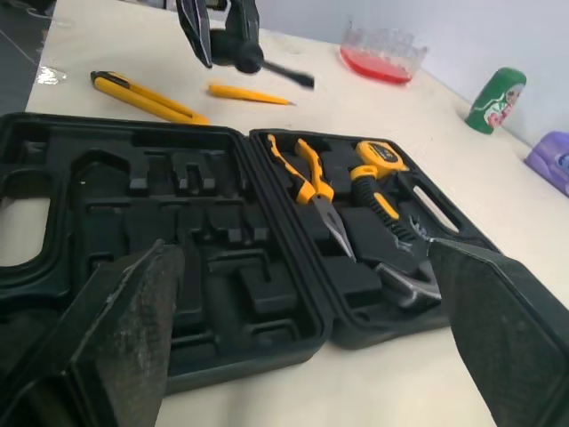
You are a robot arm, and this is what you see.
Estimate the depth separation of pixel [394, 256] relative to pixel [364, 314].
1.6 in.
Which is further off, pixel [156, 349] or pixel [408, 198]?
Pixel [408, 198].
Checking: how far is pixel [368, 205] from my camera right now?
12.2 in.
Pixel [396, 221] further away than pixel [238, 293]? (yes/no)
Yes.
